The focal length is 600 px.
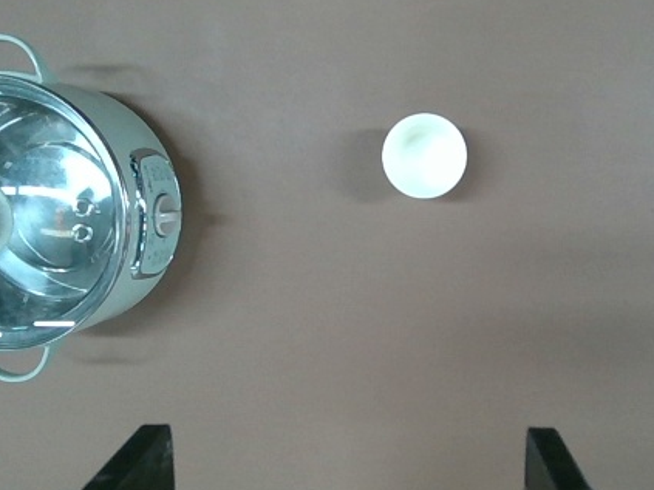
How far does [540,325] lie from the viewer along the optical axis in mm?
625

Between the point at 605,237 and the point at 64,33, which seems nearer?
the point at 605,237

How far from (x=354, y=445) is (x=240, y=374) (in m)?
0.150

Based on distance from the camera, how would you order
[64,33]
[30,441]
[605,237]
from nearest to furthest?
[605,237] → [64,33] → [30,441]

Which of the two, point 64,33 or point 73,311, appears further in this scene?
point 64,33

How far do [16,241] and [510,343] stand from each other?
1.683ft

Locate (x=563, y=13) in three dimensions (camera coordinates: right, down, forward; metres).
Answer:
(0.241, -0.236, 0.583)

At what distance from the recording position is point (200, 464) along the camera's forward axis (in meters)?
0.697

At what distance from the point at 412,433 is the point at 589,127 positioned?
0.380 metres

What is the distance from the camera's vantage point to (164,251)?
60.1 centimetres

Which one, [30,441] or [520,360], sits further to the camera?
[30,441]

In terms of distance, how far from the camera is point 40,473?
726 mm

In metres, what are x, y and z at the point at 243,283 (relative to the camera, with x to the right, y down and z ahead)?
(-0.089, 0.042, 0.664)

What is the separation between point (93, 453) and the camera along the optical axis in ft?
2.341

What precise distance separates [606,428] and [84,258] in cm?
57.7

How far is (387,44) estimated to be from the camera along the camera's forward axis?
0.611 m

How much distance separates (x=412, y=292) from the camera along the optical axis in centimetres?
64.0

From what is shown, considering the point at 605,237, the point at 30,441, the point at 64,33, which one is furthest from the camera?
the point at 30,441

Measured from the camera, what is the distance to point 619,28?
57.7 centimetres

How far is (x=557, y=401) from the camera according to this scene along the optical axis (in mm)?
632

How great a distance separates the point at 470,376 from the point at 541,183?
0.221m

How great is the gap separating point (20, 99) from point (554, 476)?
553mm

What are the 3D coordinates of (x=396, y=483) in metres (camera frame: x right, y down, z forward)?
(0.079, 0.266, 0.669)
